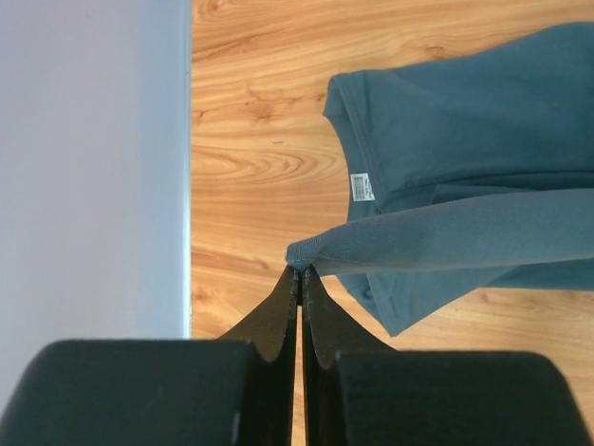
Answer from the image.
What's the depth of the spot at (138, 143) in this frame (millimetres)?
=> 455 mm
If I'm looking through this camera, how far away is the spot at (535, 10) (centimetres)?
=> 27.9 cm
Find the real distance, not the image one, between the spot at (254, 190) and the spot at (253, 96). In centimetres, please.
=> 10.4 cm
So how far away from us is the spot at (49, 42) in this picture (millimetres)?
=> 363 mm
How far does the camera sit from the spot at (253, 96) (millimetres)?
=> 411 mm
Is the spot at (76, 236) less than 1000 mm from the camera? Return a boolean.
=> true
